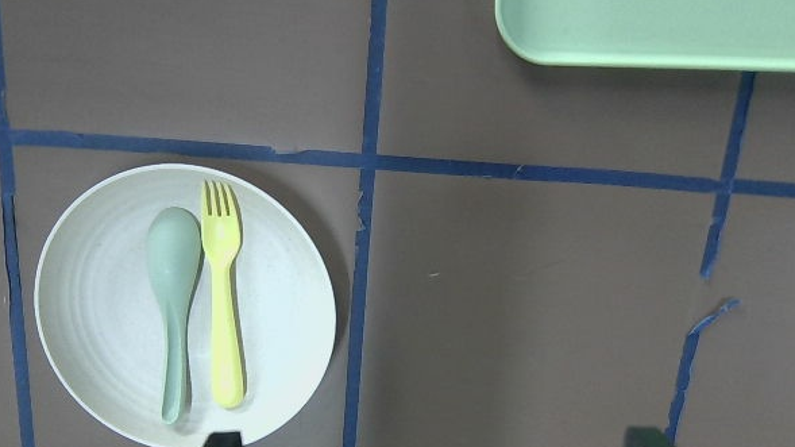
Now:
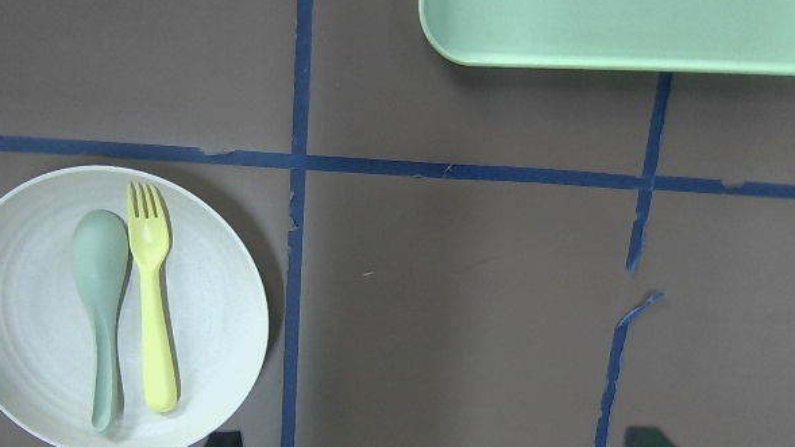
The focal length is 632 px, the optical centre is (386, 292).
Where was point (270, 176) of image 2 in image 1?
[340, 175]
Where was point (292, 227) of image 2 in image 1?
[360, 227]
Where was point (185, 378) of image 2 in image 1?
[252, 375]
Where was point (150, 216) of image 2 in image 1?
[222, 214]
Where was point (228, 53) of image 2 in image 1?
[303, 53]
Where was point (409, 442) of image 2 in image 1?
[471, 445]
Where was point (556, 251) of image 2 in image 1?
[628, 255]
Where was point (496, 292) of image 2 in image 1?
[564, 296]
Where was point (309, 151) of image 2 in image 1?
[379, 151]
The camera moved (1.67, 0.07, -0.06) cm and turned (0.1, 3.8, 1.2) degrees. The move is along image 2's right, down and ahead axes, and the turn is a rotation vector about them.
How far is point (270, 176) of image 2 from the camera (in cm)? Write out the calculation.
Match in image 1: (340, 175)
Lens distortion: small
With the camera's turn undone = (340, 175) rotated by (-0.1, -3.8, -1.2) degrees = (295, 177)
Disparity in x = 295 - 270 = 25 px
Pixels from centre = 295 - 386 = -91 px
Depth = (focal length · move right - pixels from centre · move ahead) / disparity = (632 · 1.67 - (-91) · (-0.06)) / 25 = (1055.44 - 5.46) / 25 = 1049.98 / 25 = 42.0 cm
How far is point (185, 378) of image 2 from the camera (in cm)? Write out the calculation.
Match in image 1: (252, 375)
Lens distortion: small
With the camera's turn undone = (252, 375) rotated by (-0.1, -3.8, -1.2) degrees = (209, 381)
Disparity in x = 209 - 185 = 24 px
Pixels from centre = 209 - 386 = -177 px
Depth = (focal length · move right - pixels from centre · move ahead) / disparity = (632 · 1.67 - (-177) · (-0.06)) / 24 = (1055.44 - 10.62) / 24 = 1044.82 / 24 = 43.5 cm
